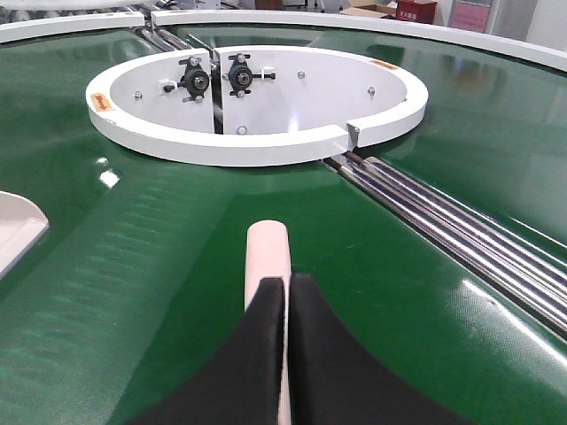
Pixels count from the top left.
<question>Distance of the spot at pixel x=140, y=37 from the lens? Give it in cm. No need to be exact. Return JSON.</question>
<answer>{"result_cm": 133}</answer>
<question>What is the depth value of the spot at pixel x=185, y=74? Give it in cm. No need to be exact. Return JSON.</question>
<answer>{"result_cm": 101}</answer>
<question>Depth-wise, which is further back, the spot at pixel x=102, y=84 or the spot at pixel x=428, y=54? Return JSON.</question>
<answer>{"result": "spot at pixel x=428, y=54"}</answer>
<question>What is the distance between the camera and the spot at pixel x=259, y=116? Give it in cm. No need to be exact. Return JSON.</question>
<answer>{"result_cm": 116}</answer>
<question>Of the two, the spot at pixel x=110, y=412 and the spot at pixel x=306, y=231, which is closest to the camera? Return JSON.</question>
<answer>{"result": "spot at pixel x=110, y=412"}</answer>
